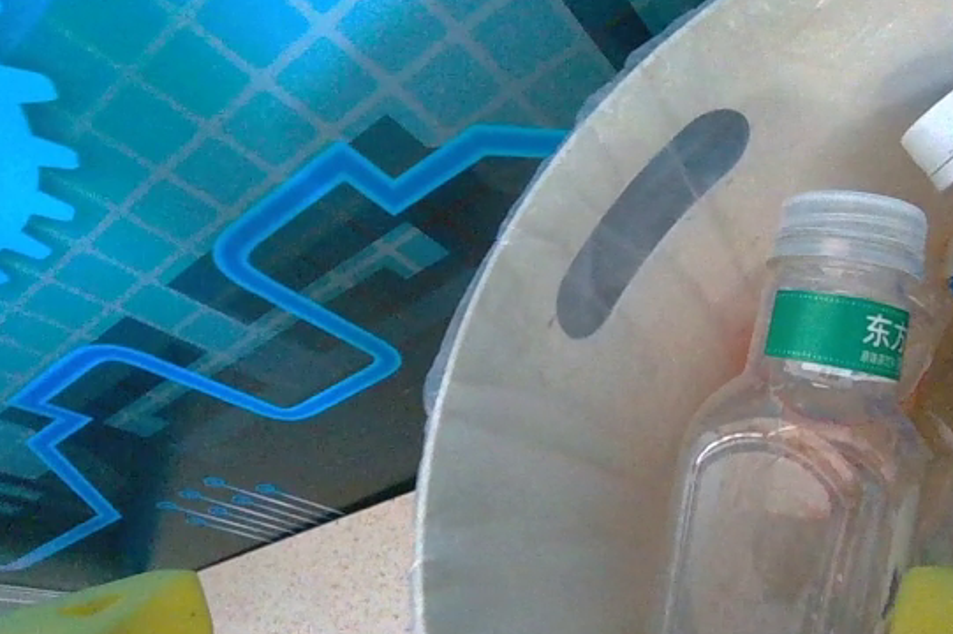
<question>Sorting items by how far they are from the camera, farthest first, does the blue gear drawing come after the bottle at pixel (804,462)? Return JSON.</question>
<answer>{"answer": "no"}</answer>
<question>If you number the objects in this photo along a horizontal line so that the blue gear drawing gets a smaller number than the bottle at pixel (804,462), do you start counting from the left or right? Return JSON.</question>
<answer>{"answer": "left"}</answer>
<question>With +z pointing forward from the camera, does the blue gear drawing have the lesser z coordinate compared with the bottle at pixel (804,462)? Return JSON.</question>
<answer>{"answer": "no"}</answer>
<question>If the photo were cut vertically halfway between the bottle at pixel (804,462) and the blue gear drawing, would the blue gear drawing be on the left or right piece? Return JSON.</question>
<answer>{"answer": "left"}</answer>
